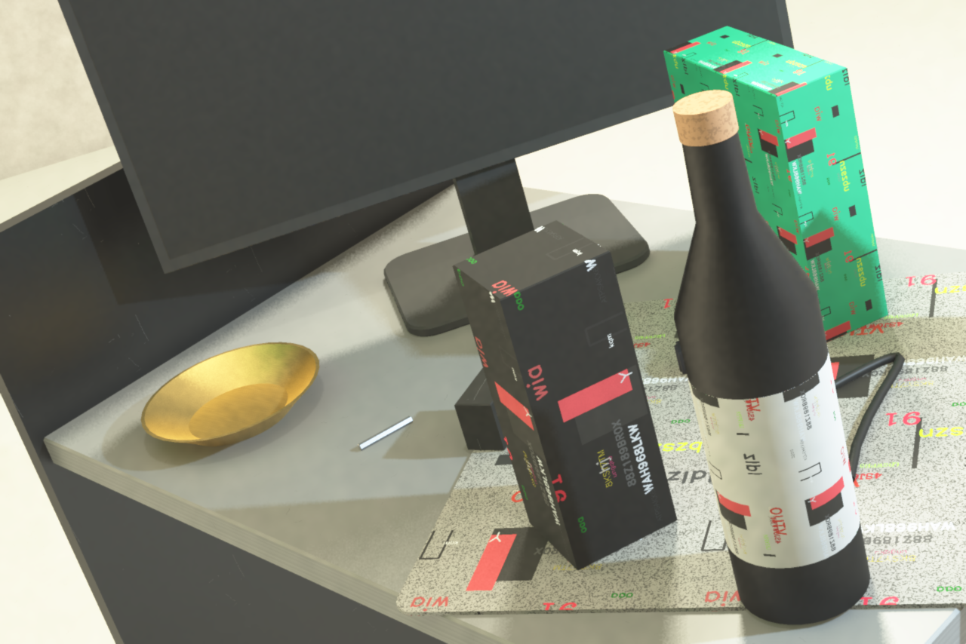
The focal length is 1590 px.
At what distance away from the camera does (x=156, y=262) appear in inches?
55.23

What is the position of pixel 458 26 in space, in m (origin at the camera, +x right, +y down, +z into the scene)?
(-0.020, -0.244, 1.312)

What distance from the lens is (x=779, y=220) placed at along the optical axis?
1.132m

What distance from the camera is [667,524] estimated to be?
1001 mm

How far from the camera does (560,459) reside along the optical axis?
3.121ft

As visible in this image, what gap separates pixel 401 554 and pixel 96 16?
1.658 feet

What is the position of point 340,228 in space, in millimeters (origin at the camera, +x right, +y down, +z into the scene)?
(-138, -91, 1538)

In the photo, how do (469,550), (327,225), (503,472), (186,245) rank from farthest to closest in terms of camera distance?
(327,225) → (186,245) → (503,472) → (469,550)

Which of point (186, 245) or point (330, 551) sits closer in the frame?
point (330, 551)

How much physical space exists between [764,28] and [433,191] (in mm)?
399

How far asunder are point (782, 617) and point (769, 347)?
17.4cm

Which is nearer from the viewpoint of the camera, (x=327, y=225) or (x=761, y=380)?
(x=761, y=380)

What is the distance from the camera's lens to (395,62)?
51.70 inches

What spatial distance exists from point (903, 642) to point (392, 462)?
43.3cm

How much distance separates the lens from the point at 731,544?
89.0cm

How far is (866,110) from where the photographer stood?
328.0 centimetres

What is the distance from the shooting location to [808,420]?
831 mm
